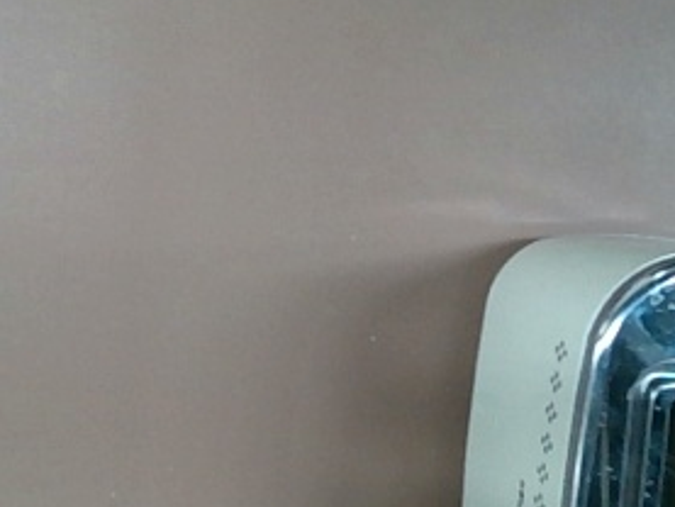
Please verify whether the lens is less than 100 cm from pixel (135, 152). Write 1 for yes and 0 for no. 1
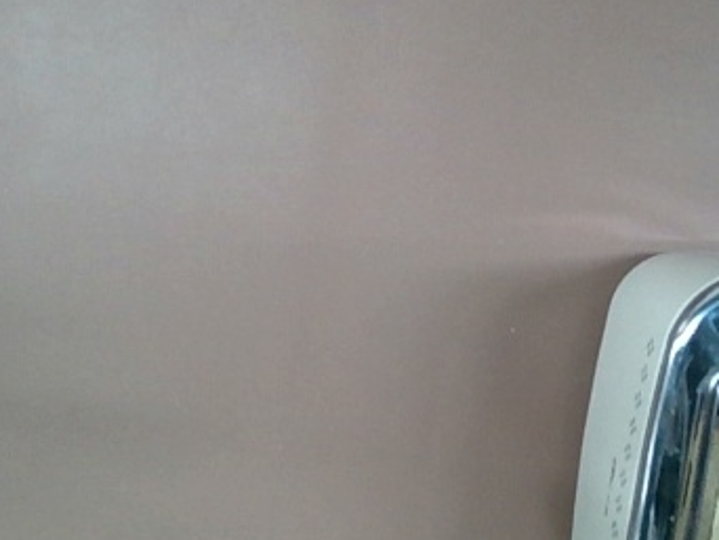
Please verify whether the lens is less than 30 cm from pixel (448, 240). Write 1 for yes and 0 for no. 0
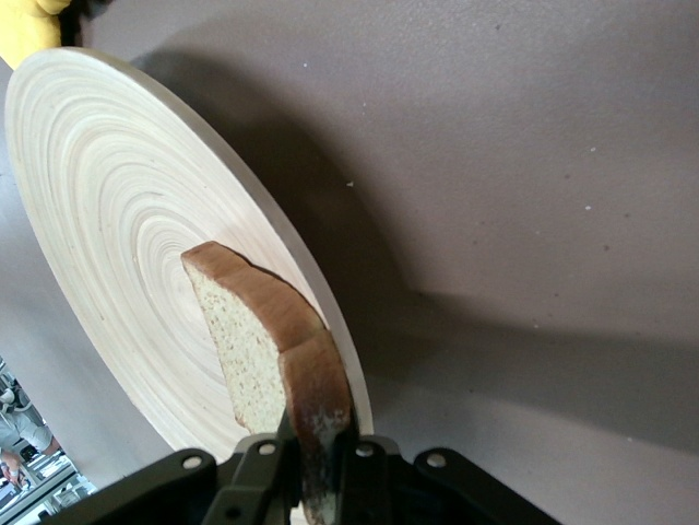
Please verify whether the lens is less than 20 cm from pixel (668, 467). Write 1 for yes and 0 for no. 1
